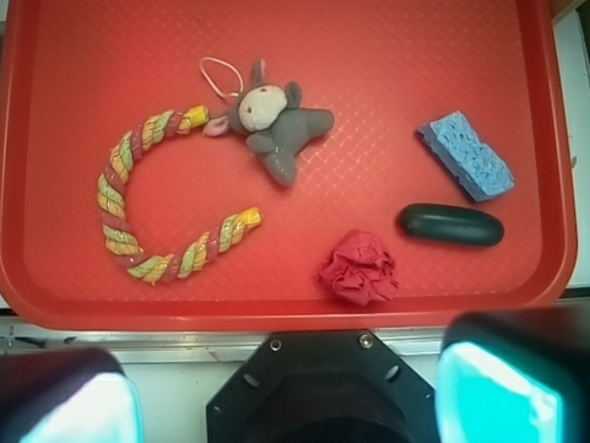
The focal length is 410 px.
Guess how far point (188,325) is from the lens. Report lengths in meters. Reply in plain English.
Close to 0.269 meters.

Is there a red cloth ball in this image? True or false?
True

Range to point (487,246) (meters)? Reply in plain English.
0.288 meters from the camera.

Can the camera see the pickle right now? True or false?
True

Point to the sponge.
(467,154)

